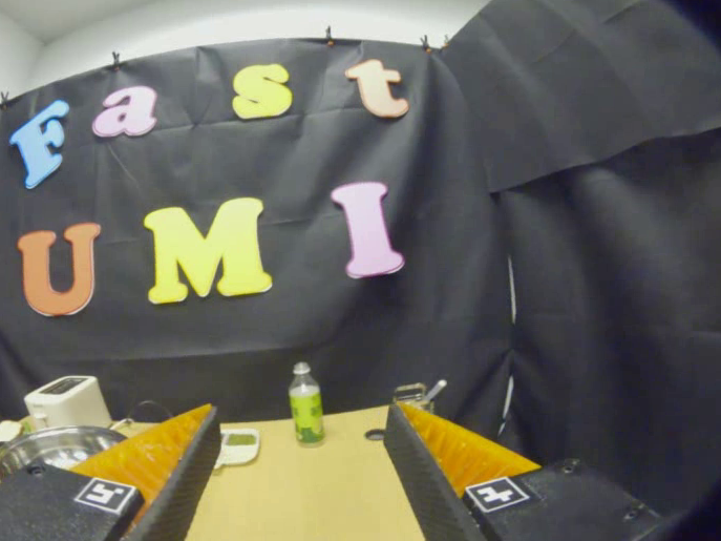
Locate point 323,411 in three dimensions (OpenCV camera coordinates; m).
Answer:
(-0.094, 0.468, 0.908)

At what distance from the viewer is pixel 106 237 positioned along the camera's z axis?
0.78 metres

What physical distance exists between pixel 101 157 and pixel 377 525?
4.180ft

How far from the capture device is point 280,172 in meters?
0.96

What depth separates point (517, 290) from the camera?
3.272 feet

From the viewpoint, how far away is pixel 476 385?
102.0cm

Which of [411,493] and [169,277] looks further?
[169,277]

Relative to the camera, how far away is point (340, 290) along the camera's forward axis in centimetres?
95.6

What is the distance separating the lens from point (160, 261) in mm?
849

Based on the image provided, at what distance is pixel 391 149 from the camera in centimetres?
102.5

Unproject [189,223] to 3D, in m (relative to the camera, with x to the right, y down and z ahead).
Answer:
(-0.496, -0.163, 0.890)

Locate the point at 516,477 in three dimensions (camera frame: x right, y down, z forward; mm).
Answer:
(49, 65, 72)

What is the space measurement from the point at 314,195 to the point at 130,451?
3.121 feet

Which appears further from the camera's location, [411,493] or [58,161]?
[58,161]

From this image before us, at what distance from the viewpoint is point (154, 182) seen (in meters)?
0.85

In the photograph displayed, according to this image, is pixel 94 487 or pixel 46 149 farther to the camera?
pixel 46 149

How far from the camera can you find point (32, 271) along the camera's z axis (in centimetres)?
65.6

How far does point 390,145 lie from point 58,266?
1138 mm

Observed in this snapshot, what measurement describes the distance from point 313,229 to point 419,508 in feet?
3.01

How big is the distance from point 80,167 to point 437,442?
1.21 metres

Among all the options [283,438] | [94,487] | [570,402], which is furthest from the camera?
[570,402]

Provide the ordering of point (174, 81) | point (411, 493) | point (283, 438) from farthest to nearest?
1. point (174, 81)
2. point (283, 438)
3. point (411, 493)

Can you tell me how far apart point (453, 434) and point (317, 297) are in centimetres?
84.2
